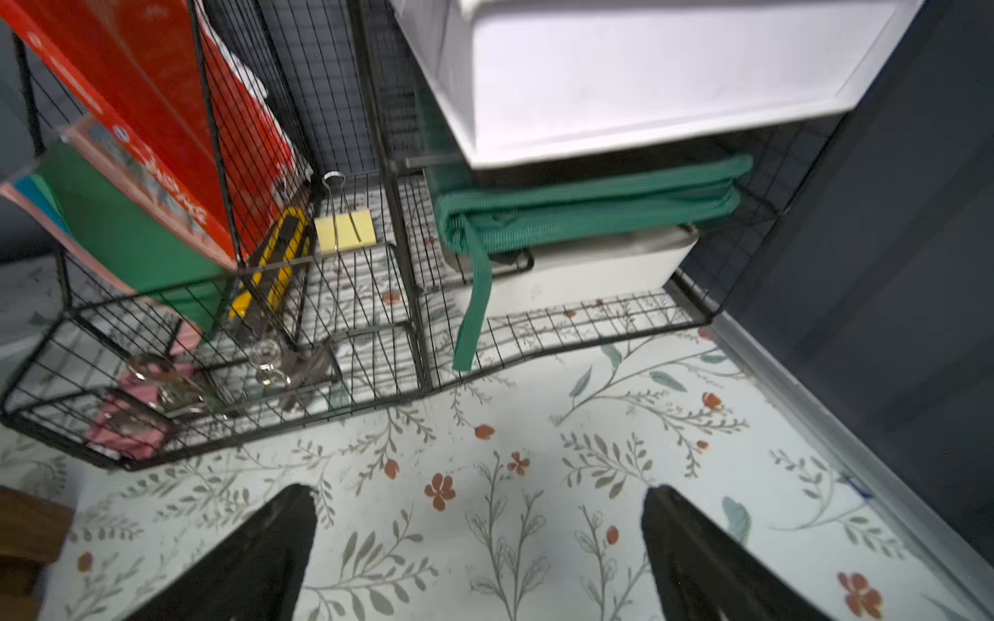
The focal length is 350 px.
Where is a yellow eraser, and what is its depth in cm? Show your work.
Location: (353, 225)
Edges: (318, 236), (373, 226)
Apparent size = √((373 - 318)² + (236 - 226)²) = 56 px
True size ≈ 5.1 cm
Distance from the camera = focal length × true size / apparent size = 350 × 5.1 / 56 = 31.9 cm
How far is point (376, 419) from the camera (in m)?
0.23
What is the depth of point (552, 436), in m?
0.22
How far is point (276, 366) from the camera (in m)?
0.23
